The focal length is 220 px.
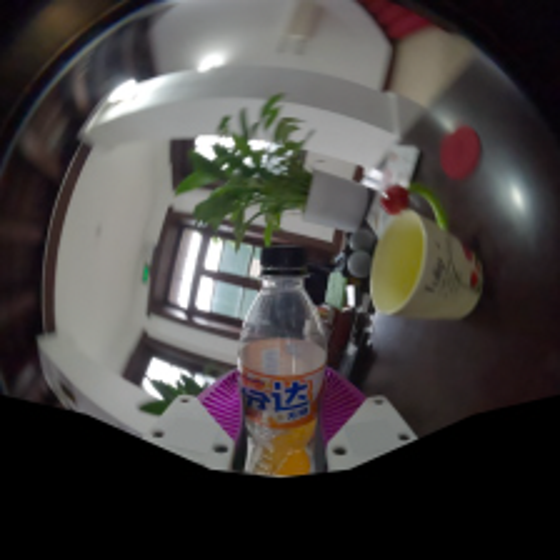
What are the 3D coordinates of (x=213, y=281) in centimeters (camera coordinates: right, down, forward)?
(-120.8, 4.3, 377.6)

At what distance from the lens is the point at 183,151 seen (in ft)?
9.47

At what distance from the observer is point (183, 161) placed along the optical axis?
304.1 centimetres

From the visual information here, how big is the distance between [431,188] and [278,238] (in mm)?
3205

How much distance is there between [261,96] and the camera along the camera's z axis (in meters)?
0.87

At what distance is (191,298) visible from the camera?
146.36 inches

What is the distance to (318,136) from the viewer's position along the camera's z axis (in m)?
1.12

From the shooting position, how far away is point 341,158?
1.32 m

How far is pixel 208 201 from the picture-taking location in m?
0.63

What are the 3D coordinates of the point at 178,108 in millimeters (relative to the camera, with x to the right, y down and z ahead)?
(-663, -1097, 947)

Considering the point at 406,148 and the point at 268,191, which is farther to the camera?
the point at 268,191

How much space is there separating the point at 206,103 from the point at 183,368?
3.84 metres

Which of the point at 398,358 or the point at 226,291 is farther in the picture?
the point at 226,291

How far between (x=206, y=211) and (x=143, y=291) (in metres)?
3.51

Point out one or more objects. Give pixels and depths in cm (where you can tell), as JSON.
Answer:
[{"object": "leafy plant", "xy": [256, 171], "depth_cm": 57.8}, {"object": "yellow mug", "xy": [421, 266]}, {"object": "clear plastic bottle", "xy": [283, 376]}]

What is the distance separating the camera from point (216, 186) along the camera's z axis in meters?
3.32

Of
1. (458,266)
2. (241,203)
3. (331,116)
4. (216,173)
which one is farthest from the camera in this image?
(331,116)

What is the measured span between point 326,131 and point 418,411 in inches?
53.23
